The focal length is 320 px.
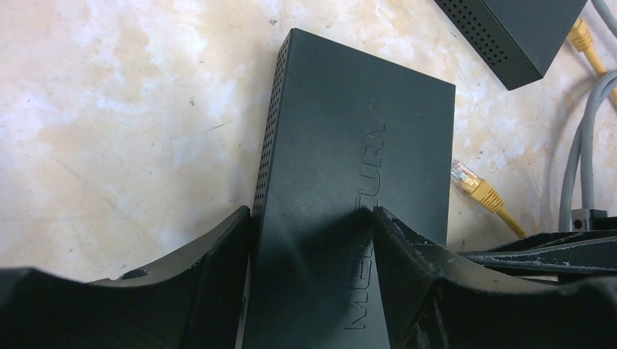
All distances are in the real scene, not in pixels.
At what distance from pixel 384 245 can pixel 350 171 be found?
40 millimetres

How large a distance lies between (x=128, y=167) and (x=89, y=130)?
0.022m

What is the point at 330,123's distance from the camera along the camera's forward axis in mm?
147

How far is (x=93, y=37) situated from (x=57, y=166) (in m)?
0.059

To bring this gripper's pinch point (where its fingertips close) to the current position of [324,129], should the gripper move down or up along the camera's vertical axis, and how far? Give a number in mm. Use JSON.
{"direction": "up", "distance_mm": 40}

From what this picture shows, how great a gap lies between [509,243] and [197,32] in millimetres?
220

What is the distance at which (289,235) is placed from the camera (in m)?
0.134

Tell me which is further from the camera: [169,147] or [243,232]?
[169,147]

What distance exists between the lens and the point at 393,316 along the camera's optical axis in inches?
4.25

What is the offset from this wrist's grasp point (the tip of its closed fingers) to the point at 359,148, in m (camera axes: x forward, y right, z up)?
(0.002, 0.022, 0.032)

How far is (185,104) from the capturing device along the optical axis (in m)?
0.150

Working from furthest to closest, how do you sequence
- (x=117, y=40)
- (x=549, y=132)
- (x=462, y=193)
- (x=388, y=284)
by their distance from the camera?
(x=549, y=132) → (x=462, y=193) → (x=117, y=40) → (x=388, y=284)

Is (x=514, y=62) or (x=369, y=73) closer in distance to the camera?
(x=369, y=73)

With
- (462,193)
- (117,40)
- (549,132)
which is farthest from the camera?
(549,132)

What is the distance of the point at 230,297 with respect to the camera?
0.105 m

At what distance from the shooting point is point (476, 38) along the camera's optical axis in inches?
8.51

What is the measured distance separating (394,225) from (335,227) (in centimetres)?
3.2

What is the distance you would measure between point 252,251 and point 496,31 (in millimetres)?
206

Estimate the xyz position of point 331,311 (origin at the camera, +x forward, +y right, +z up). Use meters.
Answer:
(0.137, 0.008, -0.060)

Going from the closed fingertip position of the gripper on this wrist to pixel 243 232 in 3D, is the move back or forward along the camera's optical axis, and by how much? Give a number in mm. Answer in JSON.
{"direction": "back", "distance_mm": 25}

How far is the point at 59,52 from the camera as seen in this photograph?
0.438 feet

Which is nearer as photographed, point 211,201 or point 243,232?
point 243,232

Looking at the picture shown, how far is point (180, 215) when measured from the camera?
0.472 ft

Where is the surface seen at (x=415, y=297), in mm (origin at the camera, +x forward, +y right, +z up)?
(86, 28, -33)

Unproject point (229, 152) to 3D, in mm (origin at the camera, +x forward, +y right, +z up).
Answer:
(155, -41, 11)

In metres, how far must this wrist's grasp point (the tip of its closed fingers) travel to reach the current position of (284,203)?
0.020

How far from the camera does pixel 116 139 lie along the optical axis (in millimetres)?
138
